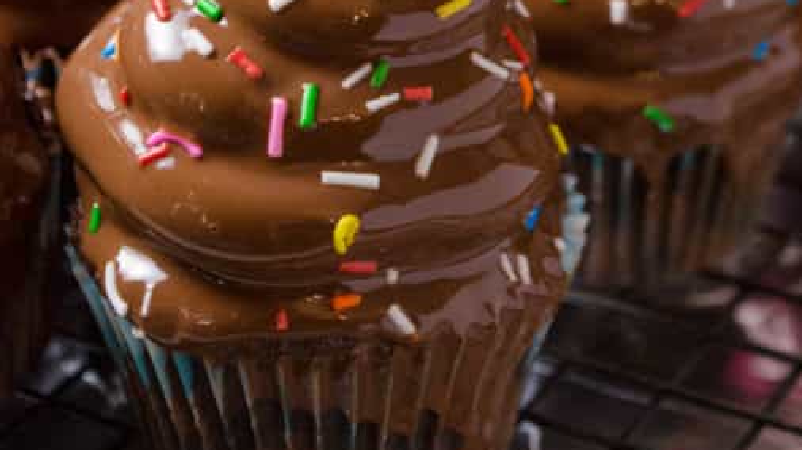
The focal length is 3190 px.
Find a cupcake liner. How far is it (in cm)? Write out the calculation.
Location: (324, 425)
Endpoints: (138, 414), (512, 431)
Span in pixels = sqrt((512 - 138)^2 + (431 - 414)^2) = 374 px
Real span: about 5.3 cm
Depth = focal length * real span / span in pixels = 3190 * 5.3 / 374 = 45.2 cm
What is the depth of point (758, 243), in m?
0.531
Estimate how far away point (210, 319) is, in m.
0.427
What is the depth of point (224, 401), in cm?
44.4
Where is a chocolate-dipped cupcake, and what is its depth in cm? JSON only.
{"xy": [325, 183], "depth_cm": 42.2}
